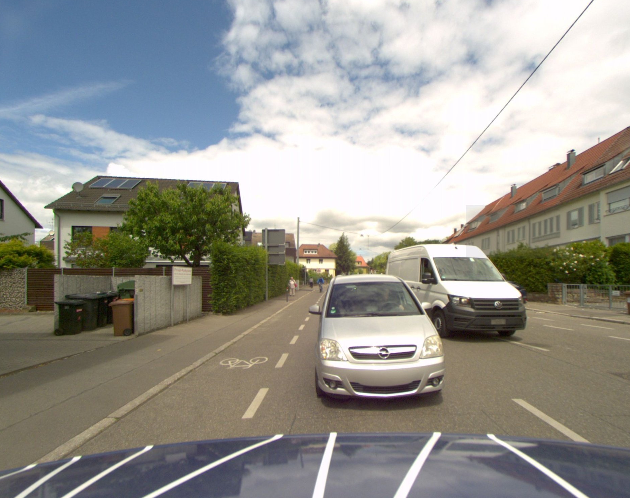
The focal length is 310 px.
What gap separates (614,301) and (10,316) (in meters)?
27.6

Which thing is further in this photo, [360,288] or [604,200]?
[604,200]

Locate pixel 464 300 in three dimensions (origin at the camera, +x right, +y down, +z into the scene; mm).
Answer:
(3675, 1285, 7204)

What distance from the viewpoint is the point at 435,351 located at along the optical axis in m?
3.53

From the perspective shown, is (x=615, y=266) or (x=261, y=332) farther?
(x=615, y=266)

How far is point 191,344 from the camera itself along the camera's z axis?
314 inches

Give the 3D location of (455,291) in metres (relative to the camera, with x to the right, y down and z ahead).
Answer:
(3.62, 1.10, 7.57)

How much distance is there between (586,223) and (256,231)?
1946 inches

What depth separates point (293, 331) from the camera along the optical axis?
382 inches

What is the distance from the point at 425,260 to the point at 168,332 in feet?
26.3

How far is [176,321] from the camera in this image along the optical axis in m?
10.4

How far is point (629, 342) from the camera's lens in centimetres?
718

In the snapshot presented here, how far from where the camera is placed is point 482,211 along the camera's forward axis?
51.9 m

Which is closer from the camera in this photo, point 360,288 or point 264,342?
point 360,288

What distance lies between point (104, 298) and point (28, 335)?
2.05 metres

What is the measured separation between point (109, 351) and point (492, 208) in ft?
170

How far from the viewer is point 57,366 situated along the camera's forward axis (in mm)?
5949

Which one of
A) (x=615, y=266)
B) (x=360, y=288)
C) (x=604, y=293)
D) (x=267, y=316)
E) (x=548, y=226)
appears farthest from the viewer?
(x=548, y=226)

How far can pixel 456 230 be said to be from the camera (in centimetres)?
7566

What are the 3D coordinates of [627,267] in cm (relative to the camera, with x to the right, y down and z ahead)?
(1621, 98, 1488)

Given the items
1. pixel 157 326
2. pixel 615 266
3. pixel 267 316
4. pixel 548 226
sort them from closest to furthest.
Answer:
pixel 157 326, pixel 267 316, pixel 615 266, pixel 548 226

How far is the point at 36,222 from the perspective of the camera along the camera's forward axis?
30174 millimetres

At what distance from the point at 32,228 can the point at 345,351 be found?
3731 centimetres
